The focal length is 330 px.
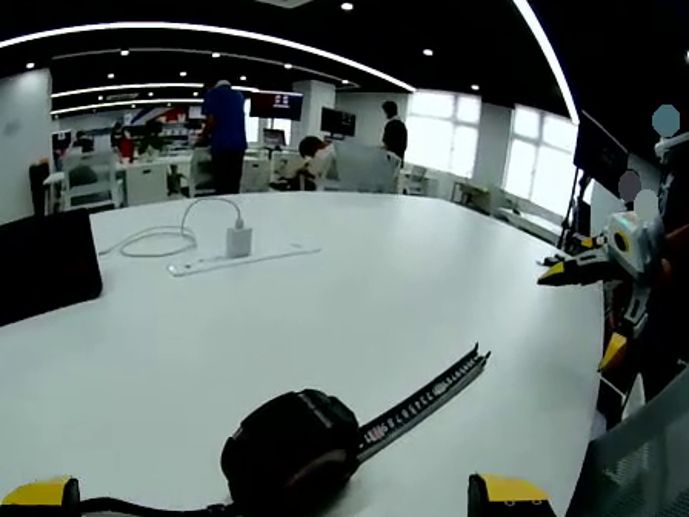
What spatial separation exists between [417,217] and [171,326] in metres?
1.06

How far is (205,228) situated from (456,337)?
582 mm

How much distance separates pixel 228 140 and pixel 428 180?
147.39 inches

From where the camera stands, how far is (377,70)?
4.99 meters

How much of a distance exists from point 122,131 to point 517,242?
5.86m

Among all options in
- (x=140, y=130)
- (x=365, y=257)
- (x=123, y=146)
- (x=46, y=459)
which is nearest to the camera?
(x=46, y=459)

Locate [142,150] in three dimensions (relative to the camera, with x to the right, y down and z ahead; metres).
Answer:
(-2.224, -1.379, 3.120)

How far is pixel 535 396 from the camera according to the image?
1.101 ft

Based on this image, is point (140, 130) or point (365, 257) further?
point (140, 130)

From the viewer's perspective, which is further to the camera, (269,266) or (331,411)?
(269,266)

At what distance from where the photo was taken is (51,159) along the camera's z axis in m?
3.28

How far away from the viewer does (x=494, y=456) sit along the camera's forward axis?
0.24 meters

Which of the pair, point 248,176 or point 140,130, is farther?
point 140,130

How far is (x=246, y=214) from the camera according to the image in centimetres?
87.3

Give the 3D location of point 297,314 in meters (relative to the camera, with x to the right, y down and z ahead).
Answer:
(-0.060, 0.072, 0.412)

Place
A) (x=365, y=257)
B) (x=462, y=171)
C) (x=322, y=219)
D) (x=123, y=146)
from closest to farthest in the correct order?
(x=365, y=257) < (x=322, y=219) < (x=123, y=146) < (x=462, y=171)

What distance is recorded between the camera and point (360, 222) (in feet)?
3.17

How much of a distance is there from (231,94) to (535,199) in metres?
4.64

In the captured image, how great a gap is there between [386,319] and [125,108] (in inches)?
278.18

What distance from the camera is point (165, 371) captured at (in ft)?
0.88

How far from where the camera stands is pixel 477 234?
121.2 cm

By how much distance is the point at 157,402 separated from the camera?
0.23 meters

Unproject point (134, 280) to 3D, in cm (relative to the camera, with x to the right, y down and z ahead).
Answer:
(-31.9, 2.3, 42.7)
